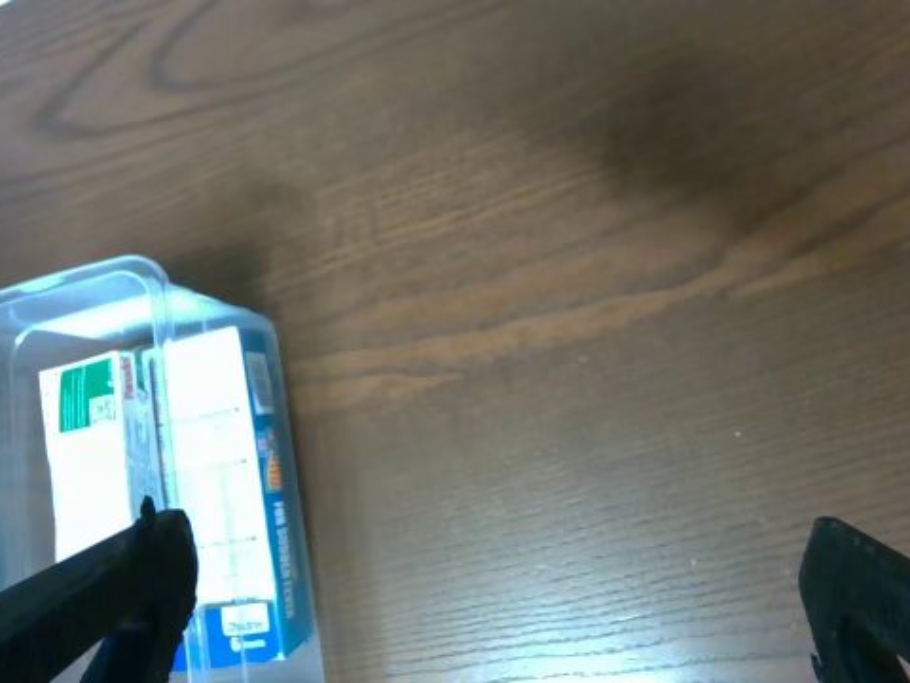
TCP advance needed to reach the container at (105, 306) = 20.4 cm
the container at (105, 306) lateral offset from jaws = left by 19.2 cm
